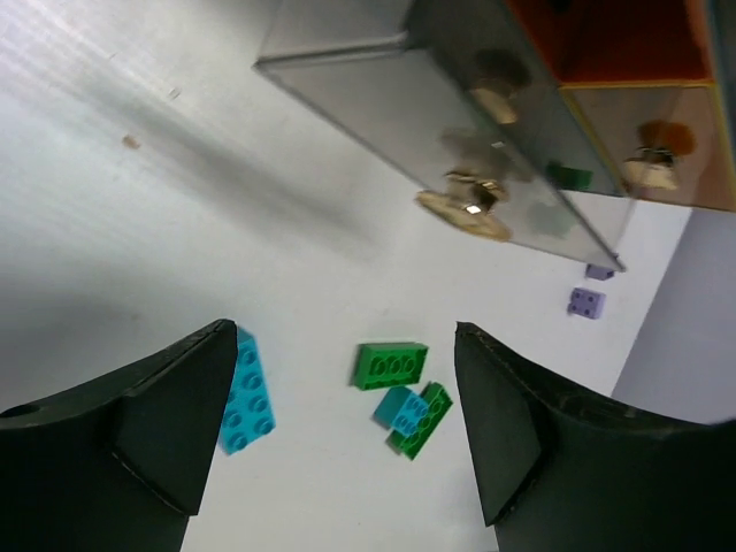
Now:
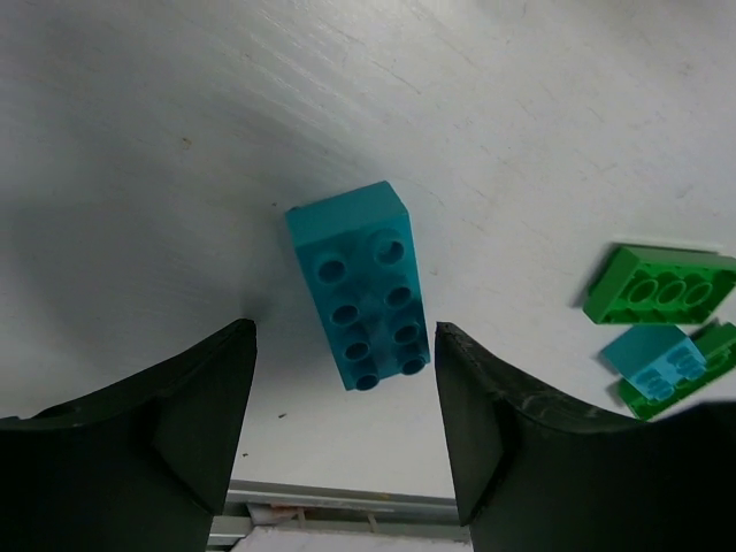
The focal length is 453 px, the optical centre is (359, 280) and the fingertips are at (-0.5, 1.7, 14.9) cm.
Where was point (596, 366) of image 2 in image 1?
[374, 425]
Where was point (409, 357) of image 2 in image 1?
[265, 421]
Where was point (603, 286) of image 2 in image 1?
[361, 370]
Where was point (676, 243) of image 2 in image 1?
[392, 340]
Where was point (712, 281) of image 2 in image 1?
[414, 356]
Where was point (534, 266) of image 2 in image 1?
[322, 363]
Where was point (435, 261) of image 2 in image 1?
[270, 367]
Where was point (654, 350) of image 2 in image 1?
[399, 403]
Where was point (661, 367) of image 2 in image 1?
[405, 413]
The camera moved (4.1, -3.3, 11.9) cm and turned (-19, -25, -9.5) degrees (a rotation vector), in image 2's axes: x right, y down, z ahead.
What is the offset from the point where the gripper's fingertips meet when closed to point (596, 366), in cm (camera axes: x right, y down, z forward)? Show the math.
In image 1: (374, 425)
Lens distortion: small
With the camera's turn undone = (374, 425) rotated by (19, 25, 9.5) degrees = (569, 293)
Parallax in y = 293 - 366 = -73 px
Pixels from centre = 293 - 280 = 13 px
Depth = (focal length * move down - pixels from centre * move ahead) / parallax = (453 * (-3.3) - 13 * 11.9) / (-73) = (-1494.9 - 154.7) / (-73) = -1649.6 / (-73) = 22.6 cm
Right of the camera = (x - centre x) * depth / focal length = (596 - 359) * 22.6 / 453 = 11.8 cm
Down from the camera = (y - centre y) * depth / focal length = (366 - 280) * 22.6 / 453 = 4.3 cm
Offset = (right, down, depth) - fingertips = (11.8, 4.3, 22.6) - (-0.5, 1.7, 14.9) = (12.3, 2.6, 7.7) cm
Between the fingers? no
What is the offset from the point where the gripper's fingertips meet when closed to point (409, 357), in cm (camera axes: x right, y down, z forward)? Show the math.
In image 1: (265, 421)
Lens distortion: small
With the camera's turn undone = (265, 421) rotated by (19, 25, 9.5) degrees = (458, 265)
Parallax in y = 265 - 357 = -92 px
Pixels from centre = 265 - 280 = -15 px
Depth = (focal length * move down - pixels from centre * move ahead) / parallax = (453 * (-3.3) - (-15) * 11.9) / (-92) = (-1494.9 - (-178.5)) / (-92) = -1316.4 / (-92) = 14.3 cm
Right of the camera = (x - centre x) * depth / focal length = (409 - 359) * 14.3 / 453 = 1.6 cm
Down from the camera = (y - centre y) * depth / focal length = (357 - 280) * 14.3 / 453 = 2.4 cm
Offset = (right, down, depth) - fingertips = (1.6, 2.4, 14.3) - (-0.5, 1.7, 14.9) = (2.1, 0.7, -0.6) cm
Between the fingers? maybe
